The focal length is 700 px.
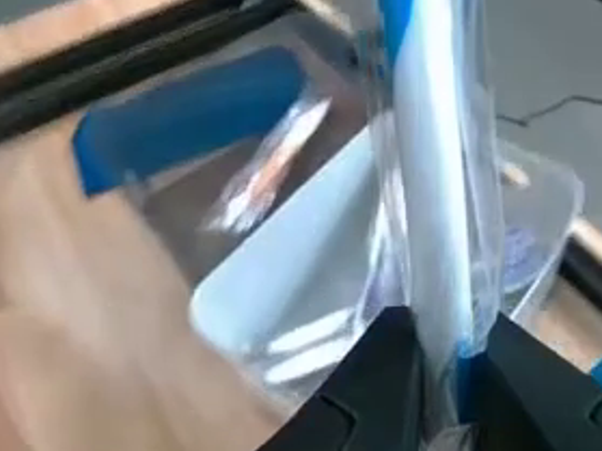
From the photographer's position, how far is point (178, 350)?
444 mm

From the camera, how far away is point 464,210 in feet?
0.296

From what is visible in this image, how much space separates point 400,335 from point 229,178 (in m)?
0.453

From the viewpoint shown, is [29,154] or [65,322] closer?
[65,322]

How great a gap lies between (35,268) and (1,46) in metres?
0.293

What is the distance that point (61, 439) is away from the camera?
0.417 metres

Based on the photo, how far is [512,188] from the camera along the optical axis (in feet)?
1.352

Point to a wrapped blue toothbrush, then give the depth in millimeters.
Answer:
[411,104], 87 millimeters

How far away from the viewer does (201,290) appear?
36.7cm

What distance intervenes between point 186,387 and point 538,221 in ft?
0.755

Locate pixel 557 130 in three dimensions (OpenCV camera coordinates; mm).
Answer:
(632, -233, 1651)

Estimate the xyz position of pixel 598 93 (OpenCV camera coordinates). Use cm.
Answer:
(76.7, -33.8, 171.4)

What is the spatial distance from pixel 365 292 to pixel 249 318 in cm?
6.8

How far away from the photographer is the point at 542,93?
1748 mm

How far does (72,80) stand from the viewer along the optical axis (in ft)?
2.054

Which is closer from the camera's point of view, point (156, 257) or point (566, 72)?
point (156, 257)

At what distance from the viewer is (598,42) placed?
1.850 metres

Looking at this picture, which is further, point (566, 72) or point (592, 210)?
point (566, 72)
